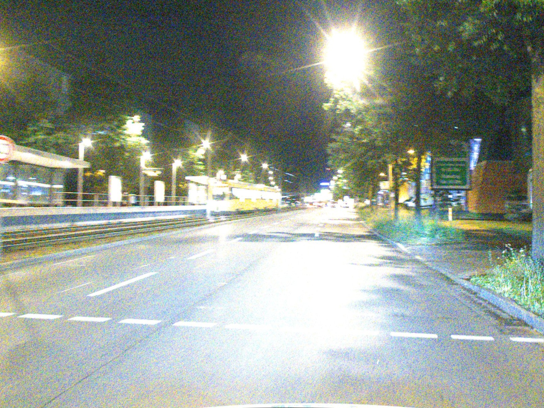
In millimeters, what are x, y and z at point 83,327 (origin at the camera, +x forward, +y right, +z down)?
(6725, -2280, 1433)

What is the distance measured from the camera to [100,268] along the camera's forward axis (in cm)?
1220

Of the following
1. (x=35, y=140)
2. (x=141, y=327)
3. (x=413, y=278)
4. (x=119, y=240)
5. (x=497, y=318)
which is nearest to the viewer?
(x=141, y=327)

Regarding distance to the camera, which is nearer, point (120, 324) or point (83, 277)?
point (120, 324)

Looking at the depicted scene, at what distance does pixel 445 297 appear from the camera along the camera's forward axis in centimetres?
942

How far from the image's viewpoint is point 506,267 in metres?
10.9

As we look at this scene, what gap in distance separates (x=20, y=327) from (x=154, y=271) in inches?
214

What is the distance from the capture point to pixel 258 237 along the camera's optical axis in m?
24.5

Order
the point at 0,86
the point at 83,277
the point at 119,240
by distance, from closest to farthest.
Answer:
the point at 83,277
the point at 119,240
the point at 0,86

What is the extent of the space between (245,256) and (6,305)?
8.56 m

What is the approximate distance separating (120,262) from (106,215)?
2506 centimetres

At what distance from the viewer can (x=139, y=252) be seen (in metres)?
16.1

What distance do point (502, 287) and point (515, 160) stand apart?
4963cm

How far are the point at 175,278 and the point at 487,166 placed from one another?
4954cm

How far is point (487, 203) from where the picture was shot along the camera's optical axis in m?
54.4

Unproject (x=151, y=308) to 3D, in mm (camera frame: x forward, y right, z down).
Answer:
(8177, -1784, 1470)

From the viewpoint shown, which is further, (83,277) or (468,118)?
(468,118)

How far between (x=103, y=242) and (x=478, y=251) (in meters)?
12.7

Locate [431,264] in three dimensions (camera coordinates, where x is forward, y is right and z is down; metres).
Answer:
(14.86, 4.36, 1.56)

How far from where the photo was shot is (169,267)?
12768 mm

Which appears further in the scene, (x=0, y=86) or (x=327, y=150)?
(x=0, y=86)

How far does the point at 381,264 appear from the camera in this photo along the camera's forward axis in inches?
576

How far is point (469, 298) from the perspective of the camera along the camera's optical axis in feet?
30.7
